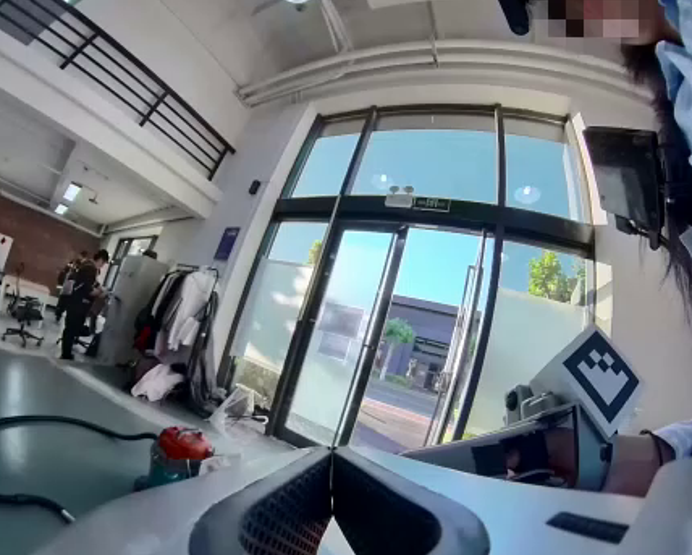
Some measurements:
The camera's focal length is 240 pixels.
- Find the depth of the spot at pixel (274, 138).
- Close to 343.7cm.
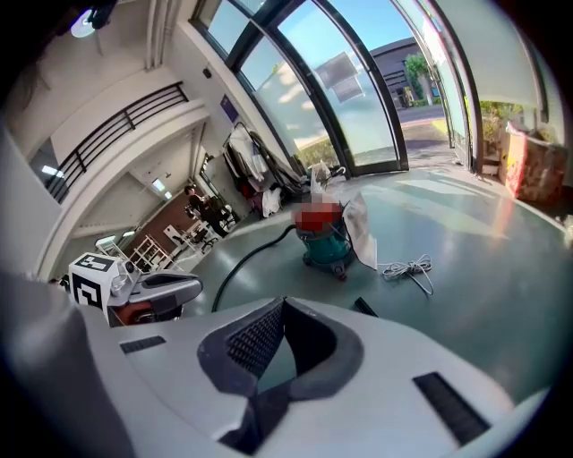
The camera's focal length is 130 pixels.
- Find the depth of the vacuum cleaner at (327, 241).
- Close to 73.7cm.
